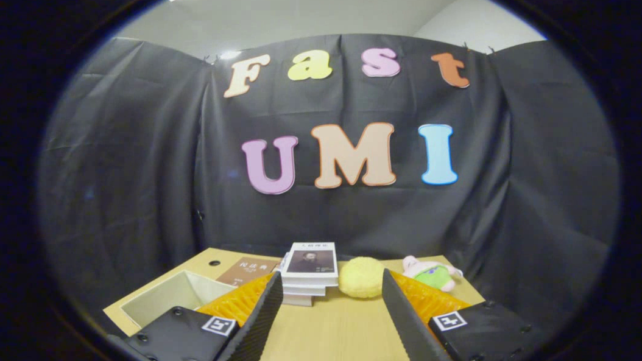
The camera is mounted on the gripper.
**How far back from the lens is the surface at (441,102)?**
30.5 inches

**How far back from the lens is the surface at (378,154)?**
33.8 inches

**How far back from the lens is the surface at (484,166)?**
28.2 inches

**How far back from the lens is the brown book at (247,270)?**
24.5 inches

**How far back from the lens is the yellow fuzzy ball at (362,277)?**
19.9 inches

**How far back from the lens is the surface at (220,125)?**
39.8 inches

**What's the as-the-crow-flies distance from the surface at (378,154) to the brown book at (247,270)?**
30.2 inches

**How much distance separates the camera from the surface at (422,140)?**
31.9 inches

